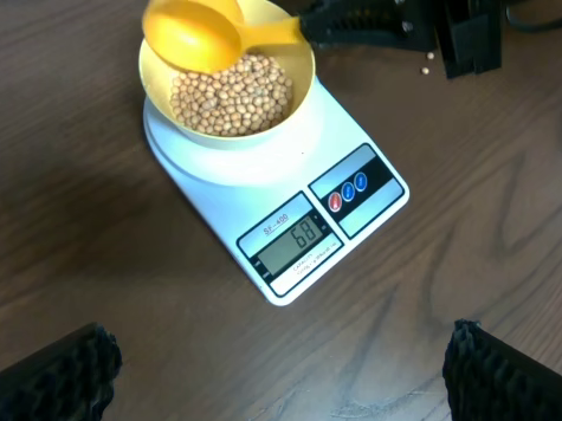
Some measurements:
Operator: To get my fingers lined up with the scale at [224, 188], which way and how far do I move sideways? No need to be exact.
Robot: 2 in left
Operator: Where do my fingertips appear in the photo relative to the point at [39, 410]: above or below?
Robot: above
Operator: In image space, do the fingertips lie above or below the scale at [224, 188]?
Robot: below
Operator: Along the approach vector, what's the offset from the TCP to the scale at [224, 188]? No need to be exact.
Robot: 8 in
